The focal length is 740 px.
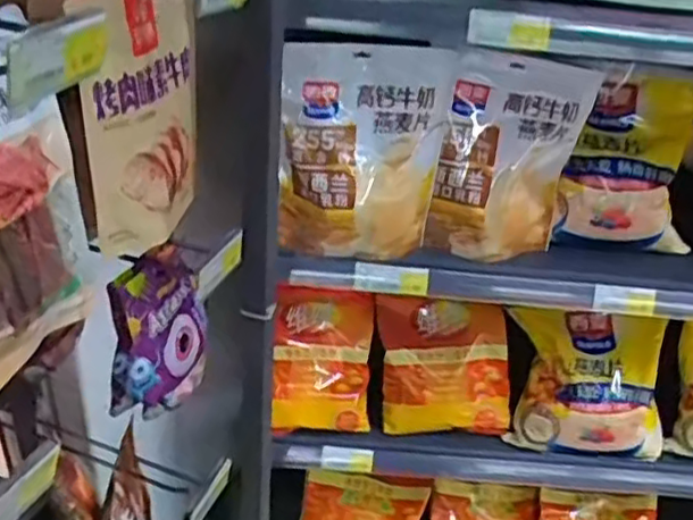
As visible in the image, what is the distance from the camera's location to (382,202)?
3.203 ft

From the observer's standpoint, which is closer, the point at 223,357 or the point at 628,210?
the point at 628,210

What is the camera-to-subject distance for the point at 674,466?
1232mm

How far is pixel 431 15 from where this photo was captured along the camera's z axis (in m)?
0.85

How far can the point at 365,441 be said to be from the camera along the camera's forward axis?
122.3 cm

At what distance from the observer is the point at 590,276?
1.00m

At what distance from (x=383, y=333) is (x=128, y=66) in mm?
734

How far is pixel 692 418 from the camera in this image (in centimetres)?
123.8

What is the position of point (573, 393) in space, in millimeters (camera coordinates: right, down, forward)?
(366, 215, 1199)

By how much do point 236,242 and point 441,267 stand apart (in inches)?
13.83

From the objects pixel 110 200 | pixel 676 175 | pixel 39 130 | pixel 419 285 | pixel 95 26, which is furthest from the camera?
pixel 676 175

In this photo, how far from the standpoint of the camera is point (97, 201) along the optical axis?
64.6 centimetres

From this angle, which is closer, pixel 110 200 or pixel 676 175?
pixel 110 200

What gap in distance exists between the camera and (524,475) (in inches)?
48.67

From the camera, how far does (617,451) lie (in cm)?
122.2

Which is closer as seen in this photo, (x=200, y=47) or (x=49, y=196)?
(x=49, y=196)

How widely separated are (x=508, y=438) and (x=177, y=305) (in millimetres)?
679

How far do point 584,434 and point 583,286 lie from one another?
32.3 centimetres

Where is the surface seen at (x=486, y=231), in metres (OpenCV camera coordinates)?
(0.193, -0.040, 1.020)

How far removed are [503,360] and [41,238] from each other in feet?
2.75

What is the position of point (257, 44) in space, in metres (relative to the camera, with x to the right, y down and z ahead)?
(-0.079, -0.191, 0.660)

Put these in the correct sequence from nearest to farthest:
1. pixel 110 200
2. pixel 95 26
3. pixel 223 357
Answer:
pixel 95 26 < pixel 110 200 < pixel 223 357

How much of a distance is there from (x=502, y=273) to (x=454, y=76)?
0.919 ft
